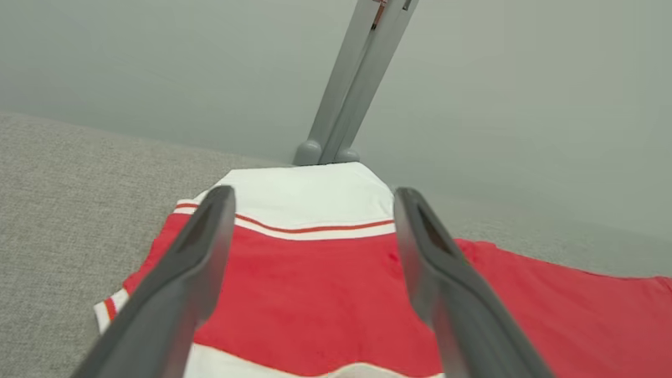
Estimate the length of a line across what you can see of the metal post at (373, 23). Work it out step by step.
Actual size ≈ 7.6 cm
Opposite edges: (352, 15), (402, 35)
Apparent size = √((402 - 352)² + (35 - 15)²) = 54 px
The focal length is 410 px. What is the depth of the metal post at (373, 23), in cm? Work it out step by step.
Distance from the camera = focal length × actual size / apparent size = 410 × 7.6 / 54 = 57.7 cm
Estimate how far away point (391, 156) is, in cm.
68.8
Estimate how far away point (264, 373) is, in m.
0.177
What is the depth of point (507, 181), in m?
0.745
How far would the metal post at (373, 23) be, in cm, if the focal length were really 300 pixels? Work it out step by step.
Distance from the camera = focal length × actual size / apparent size = 300 × 7.6 / 54 = 42.2 cm
